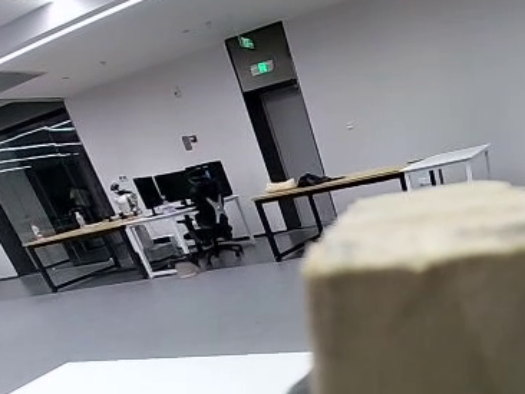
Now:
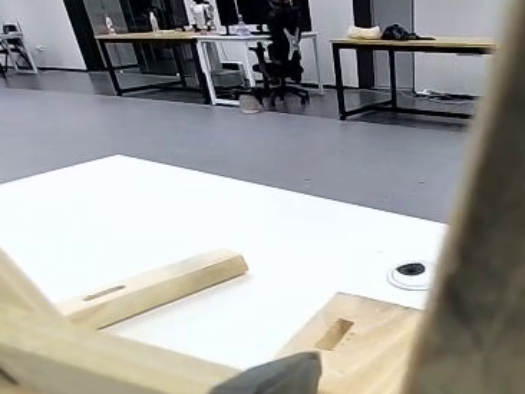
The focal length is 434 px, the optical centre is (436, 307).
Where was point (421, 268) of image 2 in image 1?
out of view
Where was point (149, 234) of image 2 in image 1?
out of view
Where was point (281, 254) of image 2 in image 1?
out of view
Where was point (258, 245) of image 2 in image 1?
out of view
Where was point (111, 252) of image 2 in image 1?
out of view
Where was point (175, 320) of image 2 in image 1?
out of view
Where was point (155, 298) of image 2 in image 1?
out of view
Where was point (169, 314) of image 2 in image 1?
out of view
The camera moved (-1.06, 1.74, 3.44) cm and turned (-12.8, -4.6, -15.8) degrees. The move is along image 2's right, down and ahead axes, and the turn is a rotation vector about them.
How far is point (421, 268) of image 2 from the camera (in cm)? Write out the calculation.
Same point in image 1: out of view, so can't triangulate
Depth ≈ 39.8 cm
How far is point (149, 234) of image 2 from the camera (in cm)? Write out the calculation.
Same point in image 1: out of view, so can't triangulate
Depth ≈ 46.6 cm
